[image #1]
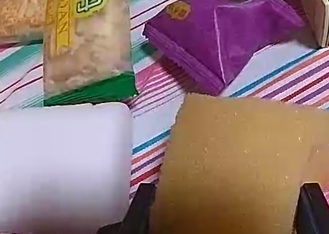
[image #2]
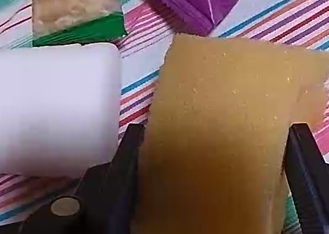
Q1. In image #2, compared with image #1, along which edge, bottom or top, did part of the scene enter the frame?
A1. bottom

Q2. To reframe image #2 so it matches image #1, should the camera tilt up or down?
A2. up

